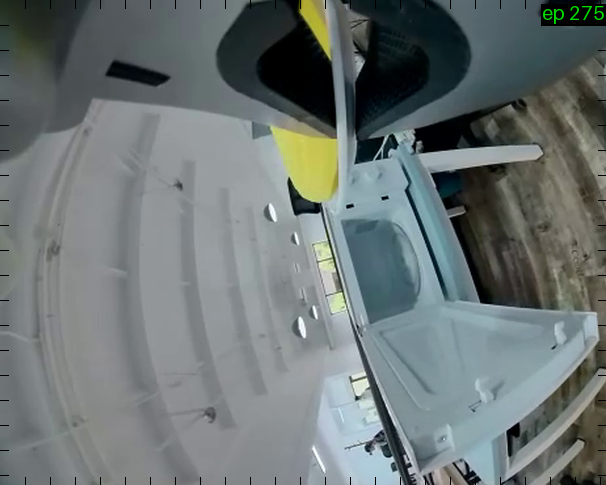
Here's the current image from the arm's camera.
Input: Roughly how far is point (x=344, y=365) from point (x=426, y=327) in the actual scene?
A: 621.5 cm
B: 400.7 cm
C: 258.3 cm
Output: A
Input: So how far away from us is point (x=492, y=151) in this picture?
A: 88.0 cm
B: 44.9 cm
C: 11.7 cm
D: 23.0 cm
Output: B
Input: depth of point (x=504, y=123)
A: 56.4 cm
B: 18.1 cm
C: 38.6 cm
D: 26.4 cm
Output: A
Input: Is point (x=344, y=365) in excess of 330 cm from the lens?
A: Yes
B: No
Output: A
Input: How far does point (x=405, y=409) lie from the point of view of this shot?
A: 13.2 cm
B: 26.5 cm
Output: A
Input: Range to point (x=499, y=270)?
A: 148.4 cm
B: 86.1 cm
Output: B
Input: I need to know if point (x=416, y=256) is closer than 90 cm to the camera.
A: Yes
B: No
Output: A
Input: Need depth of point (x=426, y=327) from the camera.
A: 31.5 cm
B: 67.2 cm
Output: A
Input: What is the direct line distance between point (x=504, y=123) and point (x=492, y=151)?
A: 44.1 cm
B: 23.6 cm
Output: A
